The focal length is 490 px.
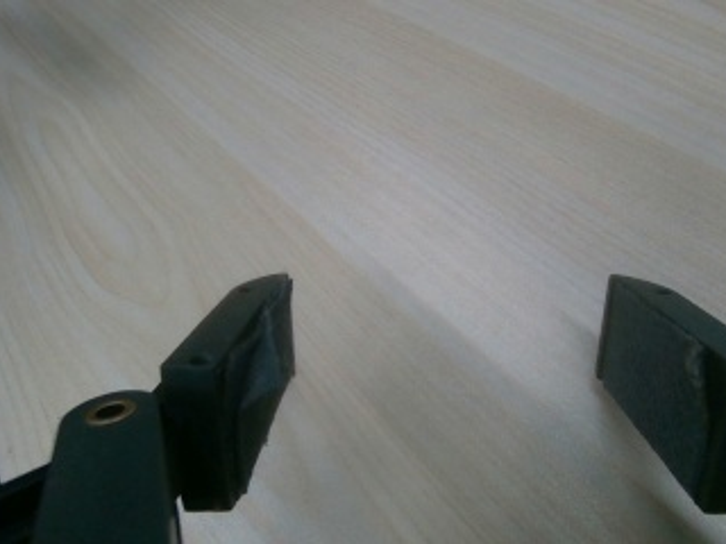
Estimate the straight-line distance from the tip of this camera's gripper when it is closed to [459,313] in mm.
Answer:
16

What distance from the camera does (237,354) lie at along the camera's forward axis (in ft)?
0.237

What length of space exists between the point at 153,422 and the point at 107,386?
0.100 meters

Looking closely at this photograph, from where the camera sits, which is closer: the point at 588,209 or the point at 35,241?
the point at 588,209

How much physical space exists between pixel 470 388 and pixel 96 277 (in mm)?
130

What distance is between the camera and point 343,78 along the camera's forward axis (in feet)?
0.587

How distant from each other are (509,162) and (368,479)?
9.4 centimetres

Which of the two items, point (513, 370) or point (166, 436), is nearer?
point (166, 436)

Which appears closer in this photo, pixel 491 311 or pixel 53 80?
pixel 491 311

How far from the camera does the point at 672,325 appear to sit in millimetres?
71

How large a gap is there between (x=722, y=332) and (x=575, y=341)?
46 mm

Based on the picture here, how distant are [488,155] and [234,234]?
8.3 cm

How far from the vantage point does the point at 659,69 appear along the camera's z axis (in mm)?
138

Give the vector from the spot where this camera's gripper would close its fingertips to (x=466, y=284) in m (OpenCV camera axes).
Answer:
(0.010, -0.003, 0.017)

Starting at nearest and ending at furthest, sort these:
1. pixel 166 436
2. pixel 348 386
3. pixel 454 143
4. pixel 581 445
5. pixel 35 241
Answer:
pixel 166 436 → pixel 581 445 → pixel 348 386 → pixel 454 143 → pixel 35 241

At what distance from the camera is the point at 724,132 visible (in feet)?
0.405

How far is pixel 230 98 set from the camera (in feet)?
0.635

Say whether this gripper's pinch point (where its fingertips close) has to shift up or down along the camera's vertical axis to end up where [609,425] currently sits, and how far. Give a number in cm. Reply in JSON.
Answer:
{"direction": "down", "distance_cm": 2.7}

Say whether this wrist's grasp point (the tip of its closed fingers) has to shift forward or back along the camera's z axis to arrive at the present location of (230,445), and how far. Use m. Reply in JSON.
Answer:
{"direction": "back", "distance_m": 0.042}

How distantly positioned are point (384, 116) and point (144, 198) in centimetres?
9.1

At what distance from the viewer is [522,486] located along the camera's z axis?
0.103 metres

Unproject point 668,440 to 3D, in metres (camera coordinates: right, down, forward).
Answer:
(0.047, 0.026, 0.073)

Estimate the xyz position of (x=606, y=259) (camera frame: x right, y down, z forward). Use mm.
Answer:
(61, -3, 119)

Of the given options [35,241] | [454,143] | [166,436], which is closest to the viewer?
[166,436]

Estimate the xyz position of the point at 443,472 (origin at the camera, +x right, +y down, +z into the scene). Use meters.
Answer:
(0.018, 0.045, 0.110)

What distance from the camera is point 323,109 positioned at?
17.4 cm

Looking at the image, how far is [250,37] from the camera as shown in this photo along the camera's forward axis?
208 millimetres
